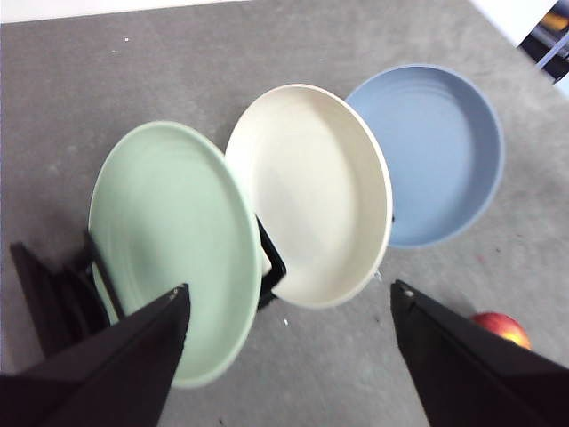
Give the distance from the end effector fingertips to the red-and-yellow apple at <503, 326>. Roughly is fine. Tell me briefly.
approx 15 inches

Give the distance from the end effector fingertips to the long black plastic plate rack at <276, 264>. Roughly is fine. Tell me briefly.
approx 9 inches

